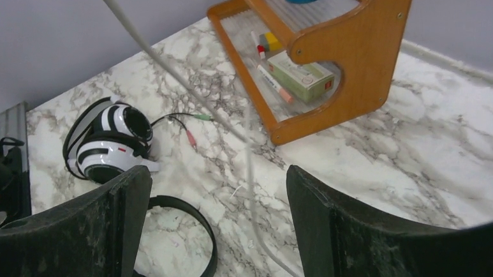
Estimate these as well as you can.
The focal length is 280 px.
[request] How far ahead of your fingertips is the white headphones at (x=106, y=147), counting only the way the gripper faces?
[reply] Around 15.8 cm forward.
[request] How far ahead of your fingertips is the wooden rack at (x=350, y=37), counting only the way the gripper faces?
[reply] Around 21.8 cm forward.
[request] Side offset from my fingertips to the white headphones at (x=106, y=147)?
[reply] About 16.5 cm left, I think.
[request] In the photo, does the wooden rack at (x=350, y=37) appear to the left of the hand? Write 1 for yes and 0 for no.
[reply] 0
